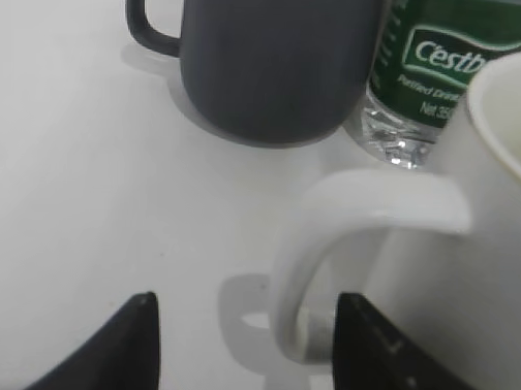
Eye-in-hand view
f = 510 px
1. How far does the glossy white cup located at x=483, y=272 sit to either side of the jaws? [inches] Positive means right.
1.7
